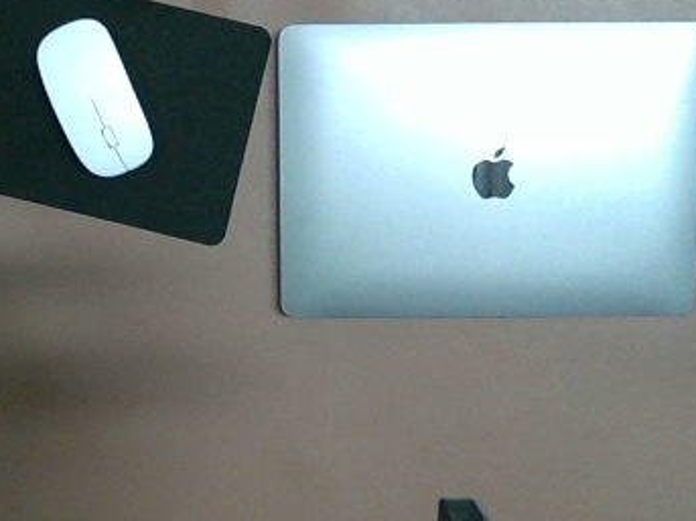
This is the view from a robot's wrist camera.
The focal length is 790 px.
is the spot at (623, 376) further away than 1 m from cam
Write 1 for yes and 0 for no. 0
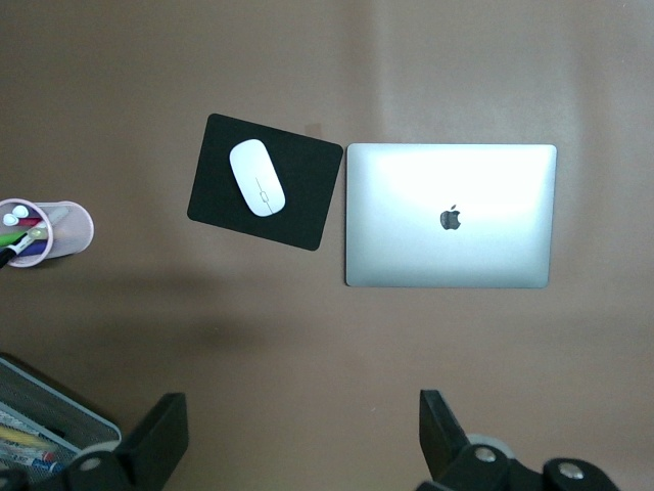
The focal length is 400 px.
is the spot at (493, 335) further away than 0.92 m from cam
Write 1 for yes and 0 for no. 0
